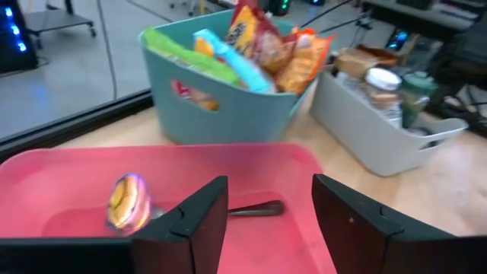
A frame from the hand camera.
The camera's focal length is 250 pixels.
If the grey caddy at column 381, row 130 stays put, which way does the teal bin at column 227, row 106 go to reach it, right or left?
Right
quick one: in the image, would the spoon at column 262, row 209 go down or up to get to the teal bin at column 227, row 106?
Up
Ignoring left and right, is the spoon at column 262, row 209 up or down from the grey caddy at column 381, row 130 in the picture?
Down
